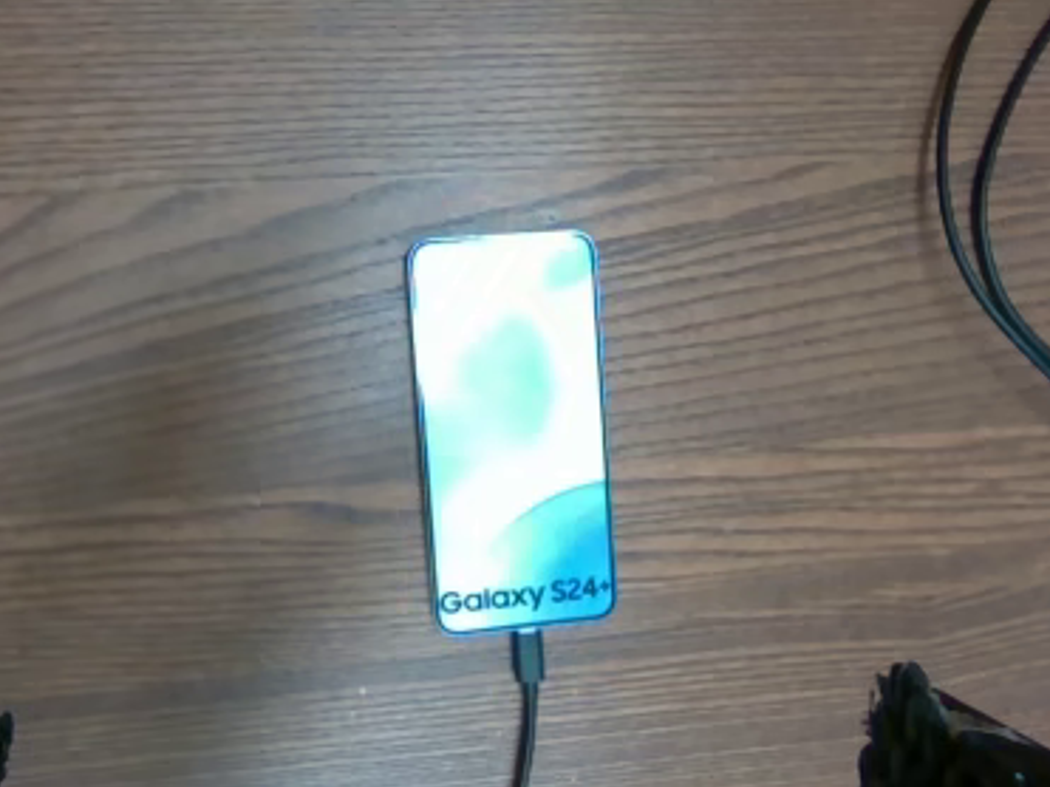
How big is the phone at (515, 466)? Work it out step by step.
Real span ≈ 15.7 cm
Opposite edges: (500, 237), (526, 627)
Apparent span = √((526 − 500)² + (627 − 237)²) = 391 px
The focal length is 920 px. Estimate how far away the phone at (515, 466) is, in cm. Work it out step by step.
Depth = focal length × real span / apparent span = 920 × 15.7 / 391 = 36.9 cm
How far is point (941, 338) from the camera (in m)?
0.40
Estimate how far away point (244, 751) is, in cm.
36.9
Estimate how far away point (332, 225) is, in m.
0.36
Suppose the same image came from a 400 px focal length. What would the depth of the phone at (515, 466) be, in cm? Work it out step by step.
Depth = focal length × real span / apparent span = 400 × 15.7 / 391 = 16.1 cm
